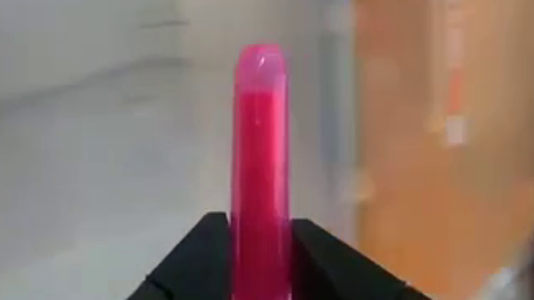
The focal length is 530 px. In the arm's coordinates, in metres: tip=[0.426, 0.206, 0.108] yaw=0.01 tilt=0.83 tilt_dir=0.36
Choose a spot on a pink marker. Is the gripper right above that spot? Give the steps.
Pink marker: at (261, 202)
Going straight down, the gripper lands at: (56, 191)
Gap right in the image ≈ -0.010 m (measured in the arm's xy plane; from this camera angle, the point appears right of the landing spot)
Gap up in the image ≈ 0.010 m (measured in the arm's xy plane; from this camera angle, the point appears below the landing spot)
Image right, in the arm's axes = (cos(yaw), sin(yaw)) = (cos(0.01), sin(0.01)) = (1.000, 0.010)
Image up, in the arm's axes = (-sin(yaw), cos(yaw)) = (-0.010, 1.000)
Move = gap right * image right + gap up * image up = -0.010 * (1.000, 0.010) + 0.010 * (-0.010, 1.000) = (-0.010, 0.010) m
New position = tip + move = (0.426, 0.206) + (-0.010, 0.010) = (0.416, 0.216) m
Length of the move = sqrt((-0.010)^2 + 0.010^2) = 0.014 m
Lined up (within 0.02 m)? 0.014 < 0.02, so yes
